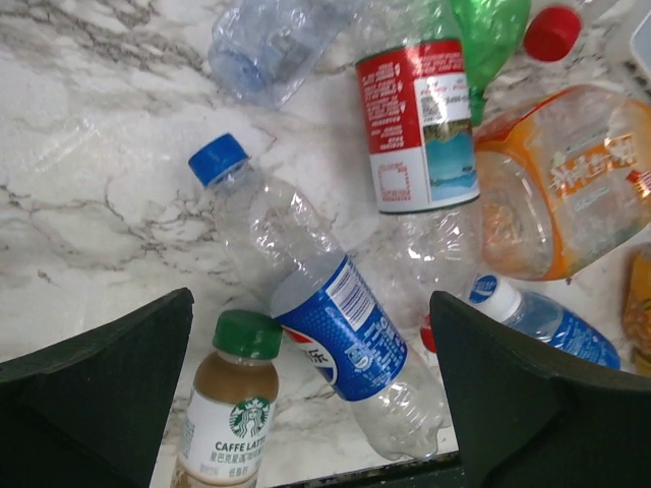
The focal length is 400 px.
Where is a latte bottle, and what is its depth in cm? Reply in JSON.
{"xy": [229, 408], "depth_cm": 22.2}
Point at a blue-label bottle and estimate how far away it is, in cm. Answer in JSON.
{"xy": [341, 341], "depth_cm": 22.6}
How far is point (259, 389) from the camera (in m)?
0.23
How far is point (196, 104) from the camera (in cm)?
24.5
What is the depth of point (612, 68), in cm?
32.0
